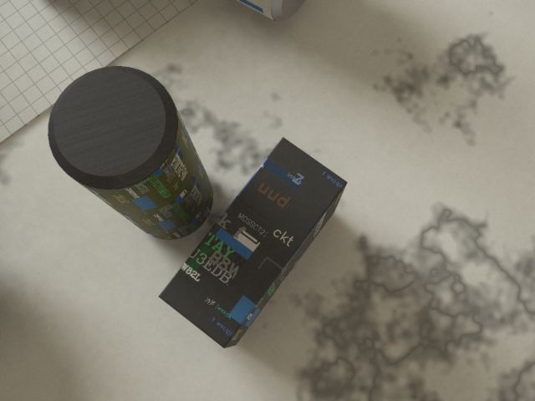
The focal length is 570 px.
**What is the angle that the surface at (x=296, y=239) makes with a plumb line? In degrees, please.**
89

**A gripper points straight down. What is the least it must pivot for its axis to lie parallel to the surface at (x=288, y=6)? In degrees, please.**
0

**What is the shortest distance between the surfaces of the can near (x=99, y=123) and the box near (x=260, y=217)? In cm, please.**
2.0

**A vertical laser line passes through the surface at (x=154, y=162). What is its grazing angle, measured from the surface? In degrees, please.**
45

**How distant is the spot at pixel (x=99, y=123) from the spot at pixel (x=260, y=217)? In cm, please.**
9.1

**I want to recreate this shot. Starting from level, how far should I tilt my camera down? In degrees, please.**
77

